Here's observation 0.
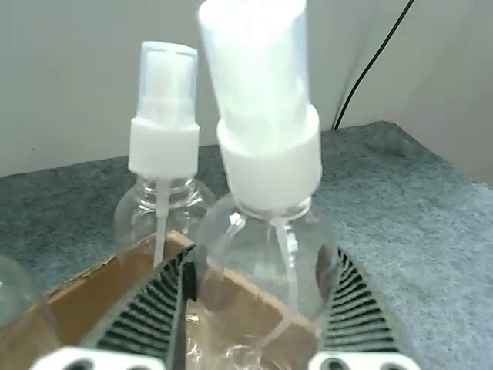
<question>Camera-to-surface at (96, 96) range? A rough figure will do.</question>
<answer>Around 11 inches</answer>
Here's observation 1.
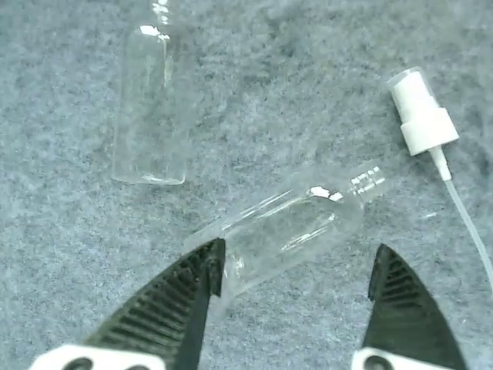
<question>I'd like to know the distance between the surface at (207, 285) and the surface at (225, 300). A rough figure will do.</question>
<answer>Around 4 inches</answer>
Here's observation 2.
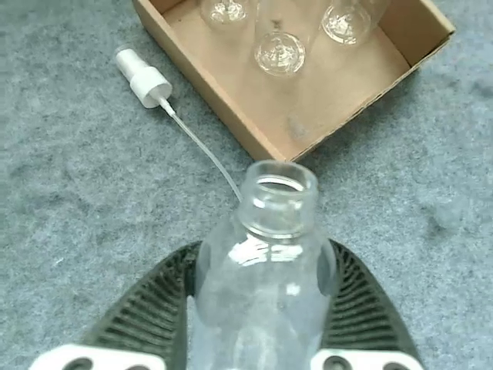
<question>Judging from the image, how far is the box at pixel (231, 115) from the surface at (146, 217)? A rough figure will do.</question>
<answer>Around 3 inches</answer>
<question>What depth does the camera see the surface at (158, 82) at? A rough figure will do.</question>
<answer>Around 9 inches</answer>
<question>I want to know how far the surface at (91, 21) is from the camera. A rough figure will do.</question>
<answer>Around 10 inches</answer>
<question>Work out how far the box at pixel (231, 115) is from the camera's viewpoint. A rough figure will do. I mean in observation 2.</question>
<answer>Around 8 inches</answer>
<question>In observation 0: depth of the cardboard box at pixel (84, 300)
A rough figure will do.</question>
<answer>Around 6 inches</answer>
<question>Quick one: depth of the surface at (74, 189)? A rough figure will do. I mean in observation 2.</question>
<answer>Around 9 inches</answer>
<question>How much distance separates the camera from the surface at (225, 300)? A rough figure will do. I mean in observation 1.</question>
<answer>Around 9 inches</answer>
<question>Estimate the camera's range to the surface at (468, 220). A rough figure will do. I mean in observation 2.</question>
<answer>Around 10 inches</answer>
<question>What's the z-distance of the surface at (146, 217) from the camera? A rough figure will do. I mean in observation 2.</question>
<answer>Around 9 inches</answer>
